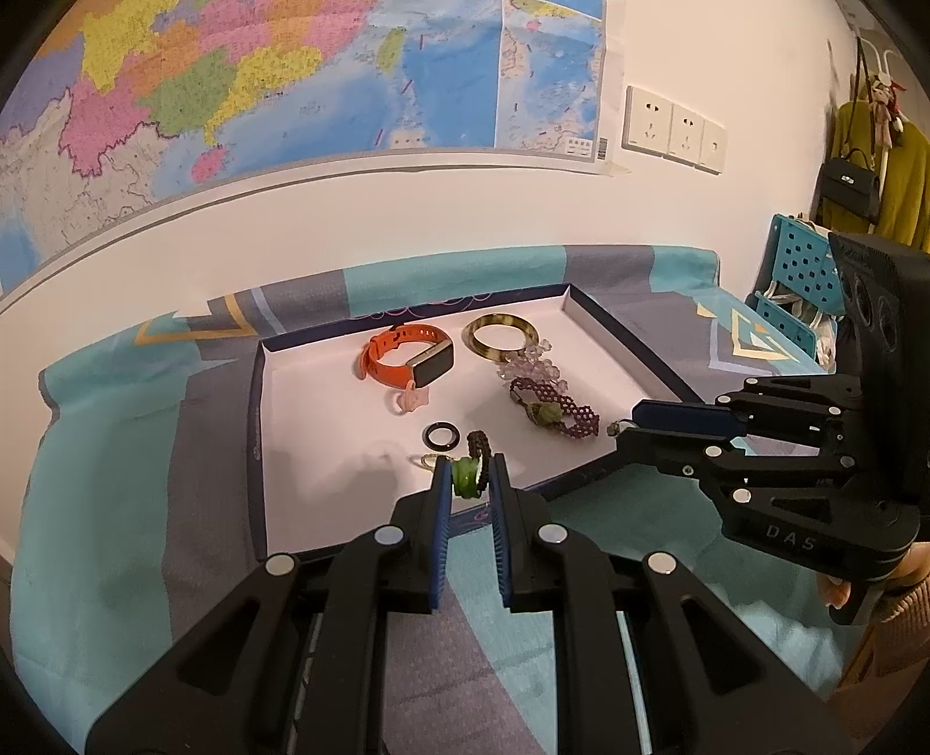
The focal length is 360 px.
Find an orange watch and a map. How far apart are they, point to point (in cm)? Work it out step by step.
Orange watch: at (430, 363), depth: about 25.9 cm
Map: at (453, 85), depth: about 25.5 cm
Offset in the image plane: about 26.4 cm
Depth offset = 25.9 - 25.5 = 0.4 cm
Straight-line distance = sqrt(offset in the image plane^2 + depth offset^2) = sqrt(26.4^2 + 0.4^2) = 26.4 cm
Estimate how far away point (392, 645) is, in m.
0.131
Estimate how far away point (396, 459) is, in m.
0.215
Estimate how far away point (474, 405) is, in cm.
25.4
